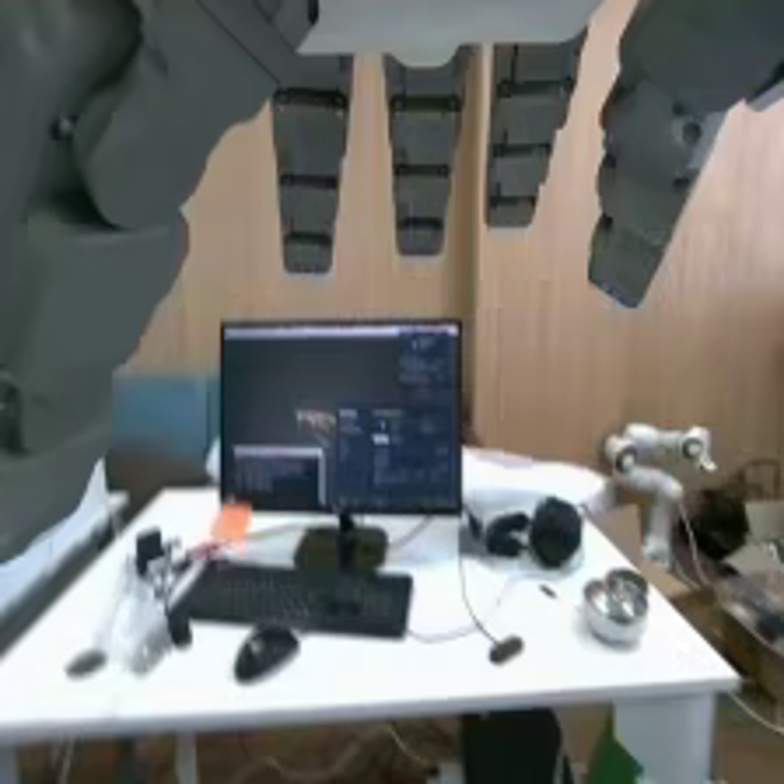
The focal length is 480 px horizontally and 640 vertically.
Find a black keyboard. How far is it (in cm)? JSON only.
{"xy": [344, 603], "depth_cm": 89.4}
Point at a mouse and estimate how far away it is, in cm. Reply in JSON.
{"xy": [264, 652], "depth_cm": 76.2}
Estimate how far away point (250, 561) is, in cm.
102.6
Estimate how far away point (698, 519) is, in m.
2.772
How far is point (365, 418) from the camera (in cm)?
104.9
